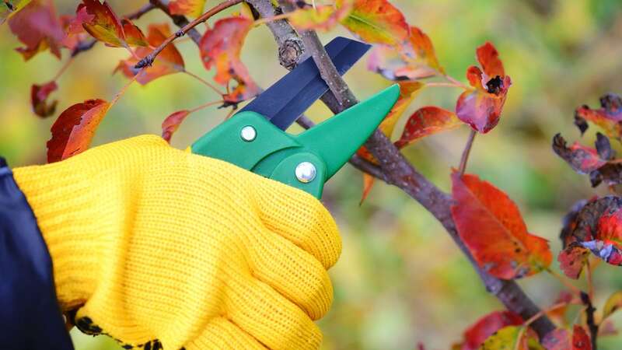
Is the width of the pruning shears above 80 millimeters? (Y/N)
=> N
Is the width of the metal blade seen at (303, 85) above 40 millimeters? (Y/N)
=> N
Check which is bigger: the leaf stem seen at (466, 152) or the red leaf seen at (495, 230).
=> red leaf
